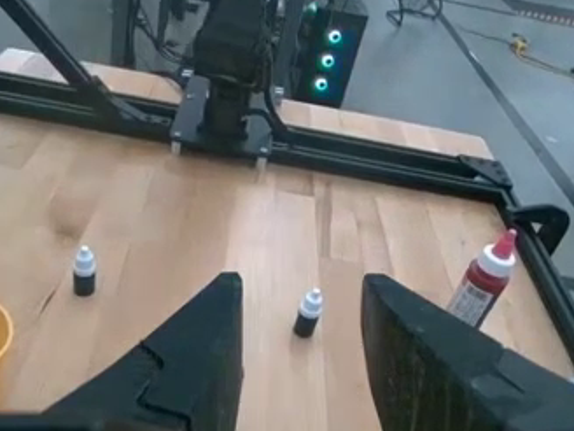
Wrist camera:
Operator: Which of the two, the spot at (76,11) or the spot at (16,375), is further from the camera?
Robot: The spot at (76,11).
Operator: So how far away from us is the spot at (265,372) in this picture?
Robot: ~46.1 cm.
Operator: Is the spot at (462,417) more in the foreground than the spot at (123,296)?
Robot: Yep.
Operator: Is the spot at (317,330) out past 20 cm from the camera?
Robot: Yep.
